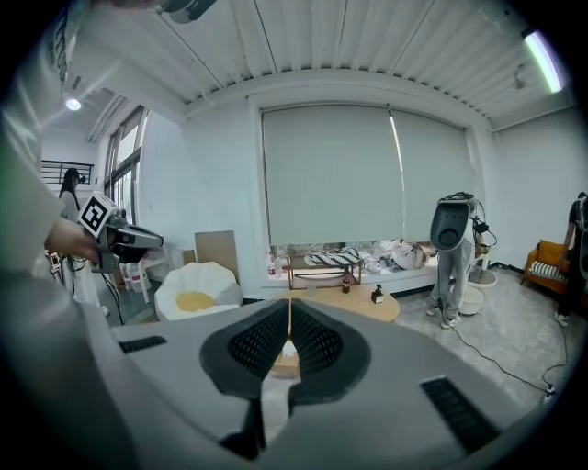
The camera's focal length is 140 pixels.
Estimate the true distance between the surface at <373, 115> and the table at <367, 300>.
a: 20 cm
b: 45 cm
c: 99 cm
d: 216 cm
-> d
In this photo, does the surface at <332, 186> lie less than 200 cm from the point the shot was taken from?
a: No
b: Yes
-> b
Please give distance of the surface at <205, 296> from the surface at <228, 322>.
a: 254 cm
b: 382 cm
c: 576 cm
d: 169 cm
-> d
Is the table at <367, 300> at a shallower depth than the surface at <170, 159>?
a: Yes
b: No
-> a
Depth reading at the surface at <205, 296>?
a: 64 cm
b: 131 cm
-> b
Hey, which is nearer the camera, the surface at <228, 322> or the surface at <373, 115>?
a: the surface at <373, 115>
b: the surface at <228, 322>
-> b
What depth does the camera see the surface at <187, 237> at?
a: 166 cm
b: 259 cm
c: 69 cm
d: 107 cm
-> a
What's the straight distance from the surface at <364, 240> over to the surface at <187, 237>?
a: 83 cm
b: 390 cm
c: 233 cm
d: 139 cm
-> c
